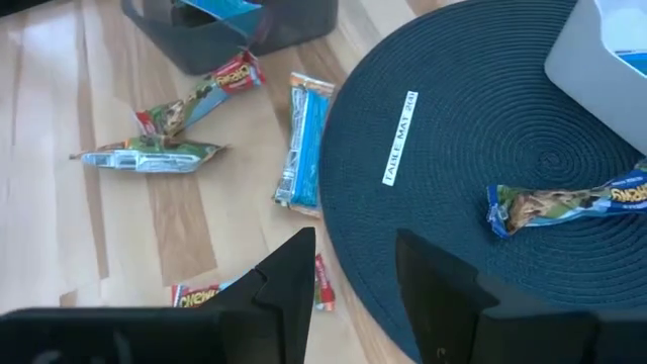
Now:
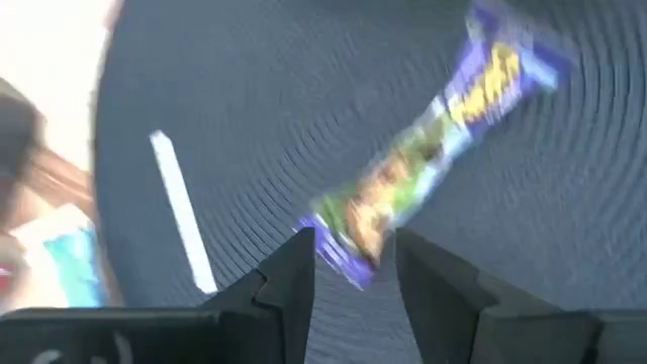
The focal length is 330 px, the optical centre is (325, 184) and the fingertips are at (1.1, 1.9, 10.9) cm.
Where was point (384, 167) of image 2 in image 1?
[559, 194]
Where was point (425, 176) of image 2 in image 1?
[573, 211]
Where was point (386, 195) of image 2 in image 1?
[548, 205]
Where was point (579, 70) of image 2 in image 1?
out of view
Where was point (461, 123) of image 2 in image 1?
[611, 200]
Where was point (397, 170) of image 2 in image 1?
[564, 200]
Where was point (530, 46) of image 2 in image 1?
out of view
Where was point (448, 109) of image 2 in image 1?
[610, 190]
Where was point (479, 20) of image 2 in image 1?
out of view
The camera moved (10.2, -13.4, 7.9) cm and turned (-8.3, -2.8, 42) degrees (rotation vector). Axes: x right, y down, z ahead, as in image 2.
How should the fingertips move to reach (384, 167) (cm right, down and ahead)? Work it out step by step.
In image 1: (559, 194)
Lens distortion: small
Corrected for the turn = (559, 194) rotated by (8.3, 2.8, -42) degrees = (518, -29)
Shift in y = -29 - 167 = -196 px
Pixels from centre = -29 - 184 = -213 px
Depth = (focal length * move down - pixels from centre * move ahead) / shift = (330 * (-13.4) - (-213) * 7.9) / (-196) = (-4422 - (-1682.7)) / (-196) = -2739.3 / (-196) = 14.0 cm
Right of the camera = (x - centre x) * depth / focal length = (384 - 325) * 14.0 / 330 = 2.5 cm
Down from the camera = (y - centre y) * depth / focal length = (167 - 184) * 14.0 / 330 = -0.7 cm
From the fingertips = (right, down, depth) - fingertips = (2.5, -0.7, 14.0) - (1.1, 1.9, 10.9) = (1.4, -2.6, 3.1) cm
Between the fingers? no
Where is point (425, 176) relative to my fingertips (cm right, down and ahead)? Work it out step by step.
In image 1: (573, 211)
Lens distortion: small
Corrected for the turn = (573, 211) rotated by (8.3, 2.8, -42) degrees = (541, -25)
Shift in y = -25 - 176 = -201 px
Pixels from centre = -25 - 184 = -209 px
Depth = (focal length * move down - pixels from centre * move ahead) / shift = (330 * (-13.4) - (-209) * 7.9) / (-201) = (-4422 - (-1651.1)) / (-201) = -2770.9 / (-201) = 13.8 cm
Right of the camera = (x - centre x) * depth / focal length = (425 - 325) * 13.8 / 330 = 4.2 cm
Down from the camera = (y - centre y) * depth / focal length = (176 - 184) * 13.8 / 330 = -0.3 cm
From the fingertips = (right, down, depth) - fingertips = (4.2, -0.3, 13.8) - (1.1, 1.9, 10.9) = (3.1, -2.2, 2.9) cm
Between the fingers? no
